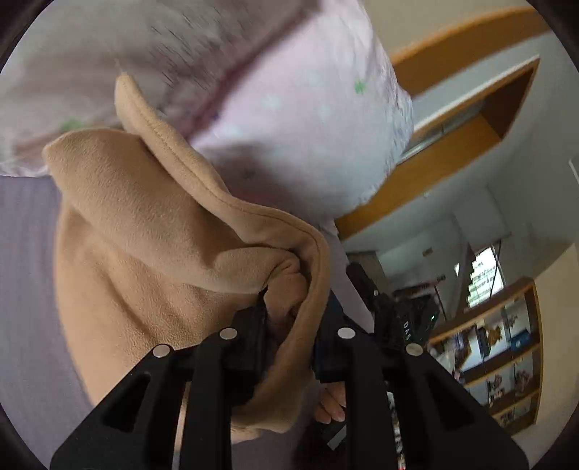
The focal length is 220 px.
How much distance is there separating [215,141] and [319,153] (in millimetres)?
141

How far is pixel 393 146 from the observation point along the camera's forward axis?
350 mm

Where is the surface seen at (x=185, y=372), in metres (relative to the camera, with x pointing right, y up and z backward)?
(-0.040, -0.054, -0.069)

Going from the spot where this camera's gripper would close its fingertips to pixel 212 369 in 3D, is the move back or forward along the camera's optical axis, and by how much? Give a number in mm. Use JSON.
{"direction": "back", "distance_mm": 67}

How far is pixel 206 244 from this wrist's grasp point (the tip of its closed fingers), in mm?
56

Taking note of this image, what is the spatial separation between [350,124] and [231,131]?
0.161m

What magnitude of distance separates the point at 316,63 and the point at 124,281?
280mm

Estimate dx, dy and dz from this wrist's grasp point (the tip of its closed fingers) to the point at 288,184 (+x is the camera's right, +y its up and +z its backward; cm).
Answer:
(0.1, 11.4, -20.4)

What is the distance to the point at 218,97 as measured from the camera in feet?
0.701

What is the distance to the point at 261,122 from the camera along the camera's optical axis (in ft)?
0.763

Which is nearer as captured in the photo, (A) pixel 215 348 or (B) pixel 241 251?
(A) pixel 215 348

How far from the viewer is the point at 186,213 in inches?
4.47

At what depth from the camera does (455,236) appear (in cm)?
338.3

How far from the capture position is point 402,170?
4.931 ft

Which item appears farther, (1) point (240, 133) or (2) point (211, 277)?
(1) point (240, 133)

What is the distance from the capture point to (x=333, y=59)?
0.663 feet

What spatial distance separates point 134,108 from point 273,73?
0.163 meters

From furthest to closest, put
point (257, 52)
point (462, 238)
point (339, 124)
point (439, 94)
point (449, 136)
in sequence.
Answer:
point (462, 238)
point (449, 136)
point (439, 94)
point (339, 124)
point (257, 52)

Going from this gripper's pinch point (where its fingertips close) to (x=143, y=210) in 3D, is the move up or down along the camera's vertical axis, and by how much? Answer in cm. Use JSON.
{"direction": "up", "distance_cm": 4.8}

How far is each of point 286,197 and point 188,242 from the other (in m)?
0.267

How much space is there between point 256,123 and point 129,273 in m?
0.202

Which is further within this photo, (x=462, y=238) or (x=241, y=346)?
(x=462, y=238)

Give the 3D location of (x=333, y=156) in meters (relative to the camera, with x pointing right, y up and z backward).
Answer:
(0.066, 0.117, -0.309)

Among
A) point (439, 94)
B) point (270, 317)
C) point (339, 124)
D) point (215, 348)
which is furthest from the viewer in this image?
point (439, 94)

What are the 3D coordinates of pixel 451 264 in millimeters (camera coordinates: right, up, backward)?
(3056, -530, -3375)

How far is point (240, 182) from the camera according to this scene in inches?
11.99

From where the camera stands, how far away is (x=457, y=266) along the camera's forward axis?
3.231m
